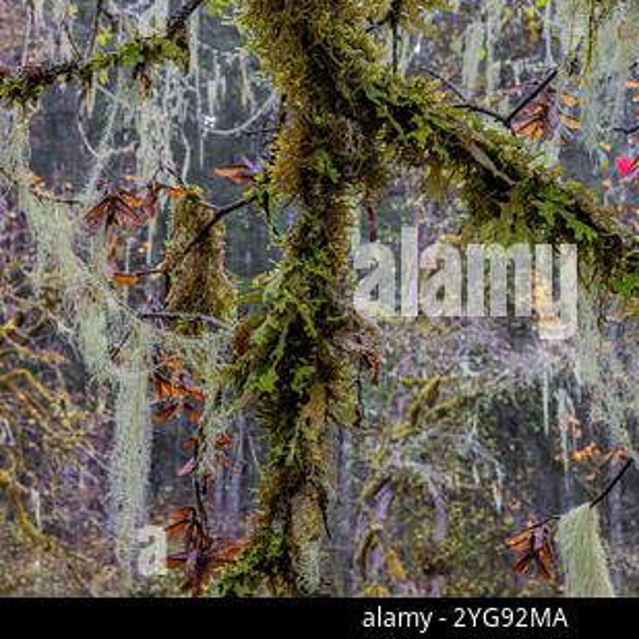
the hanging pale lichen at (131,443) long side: 0.26 m
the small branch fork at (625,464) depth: 1.41 m
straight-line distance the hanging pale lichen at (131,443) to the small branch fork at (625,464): 0.55 m
